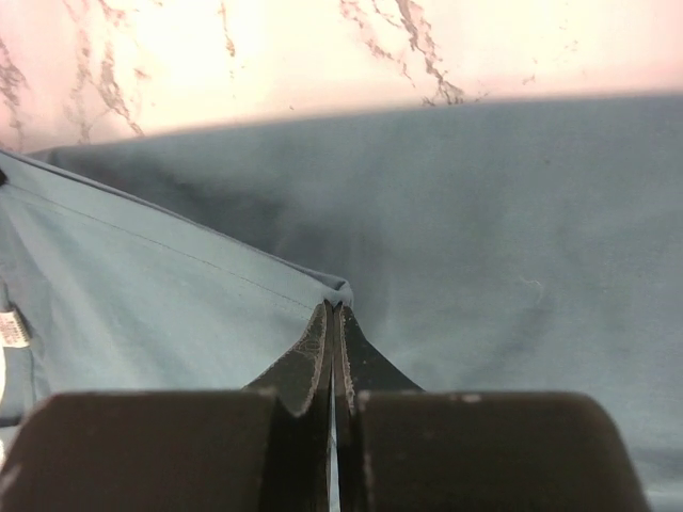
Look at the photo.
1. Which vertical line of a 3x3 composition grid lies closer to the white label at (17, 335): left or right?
left
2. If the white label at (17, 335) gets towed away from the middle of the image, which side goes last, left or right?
right
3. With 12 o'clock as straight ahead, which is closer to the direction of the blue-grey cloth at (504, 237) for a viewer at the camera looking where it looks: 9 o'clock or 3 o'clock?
3 o'clock
